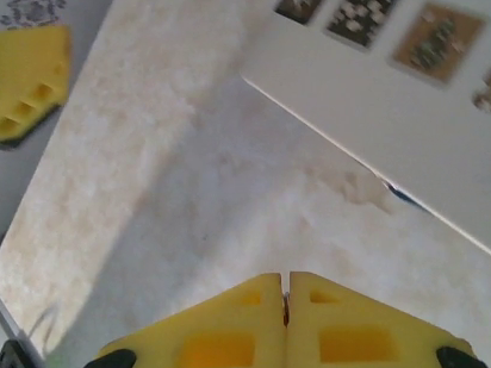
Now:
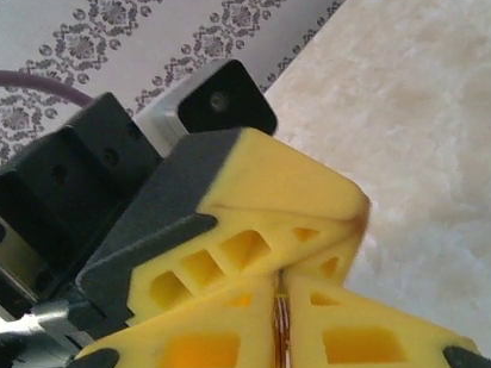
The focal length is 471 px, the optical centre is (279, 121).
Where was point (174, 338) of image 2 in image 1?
on the gripper
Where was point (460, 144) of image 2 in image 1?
[241, 5]
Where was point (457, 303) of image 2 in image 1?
[255, 120]
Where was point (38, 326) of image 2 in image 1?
out of view
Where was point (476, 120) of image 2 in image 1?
out of view
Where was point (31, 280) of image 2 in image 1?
moved
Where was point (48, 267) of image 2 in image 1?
moved
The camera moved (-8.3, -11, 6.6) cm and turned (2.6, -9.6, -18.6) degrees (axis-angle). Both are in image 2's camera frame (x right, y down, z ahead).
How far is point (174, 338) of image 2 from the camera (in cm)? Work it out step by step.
In image 1: it moves with the camera, so can't triangulate
Depth by eye: about 6.8 cm
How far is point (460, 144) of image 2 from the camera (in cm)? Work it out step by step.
In image 1: (241, 5)
Lens distortion: small
With the camera's turn undone = (241, 5) rotated by (-2.6, 9.6, 18.6) degrees = (354, 33)
Shift in y = 33 - 144 = -111 px
Pixels from centre = 33 - 121 = -88 px
Depth = (focal length * move down - pixels from centre * move ahead) / shift = (471 * (-11) - (-88) * 6.6) / (-111) = (-5181 - (-580.8)) / (-111) = -4600.2 / (-111) = 41.4 cm
